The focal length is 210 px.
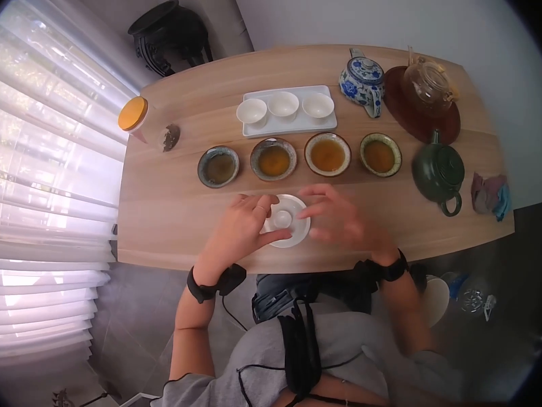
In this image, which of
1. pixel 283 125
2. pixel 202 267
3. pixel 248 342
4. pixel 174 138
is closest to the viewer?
pixel 248 342

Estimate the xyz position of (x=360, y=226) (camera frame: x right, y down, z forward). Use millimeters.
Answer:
(121, 31, 262)

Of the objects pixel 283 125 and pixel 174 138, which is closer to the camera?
pixel 283 125

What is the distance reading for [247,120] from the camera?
1.302 feet

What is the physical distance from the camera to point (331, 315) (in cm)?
26.8

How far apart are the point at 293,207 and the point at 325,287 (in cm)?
23.6

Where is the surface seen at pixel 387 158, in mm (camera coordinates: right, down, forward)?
(231, -87, 361)

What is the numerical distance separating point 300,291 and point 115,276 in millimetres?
1601

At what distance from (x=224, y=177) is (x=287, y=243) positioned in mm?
182

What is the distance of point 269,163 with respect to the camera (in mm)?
406

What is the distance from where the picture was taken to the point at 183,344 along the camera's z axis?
263 millimetres

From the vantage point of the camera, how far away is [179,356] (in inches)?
9.54

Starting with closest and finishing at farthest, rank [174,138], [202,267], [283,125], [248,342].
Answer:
[248,342] < [202,267] < [283,125] < [174,138]

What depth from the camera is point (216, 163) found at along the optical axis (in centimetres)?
41.8

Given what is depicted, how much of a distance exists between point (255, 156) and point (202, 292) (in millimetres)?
264

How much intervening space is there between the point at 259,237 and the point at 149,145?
0.430 metres

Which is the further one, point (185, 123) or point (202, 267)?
point (185, 123)

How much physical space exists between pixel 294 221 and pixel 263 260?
10.5 cm

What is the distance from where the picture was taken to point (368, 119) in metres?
0.401

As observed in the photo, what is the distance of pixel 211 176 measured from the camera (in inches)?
16.32

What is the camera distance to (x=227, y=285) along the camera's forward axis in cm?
33.8

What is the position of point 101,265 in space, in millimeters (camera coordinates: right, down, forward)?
(-1395, 517, 1242)
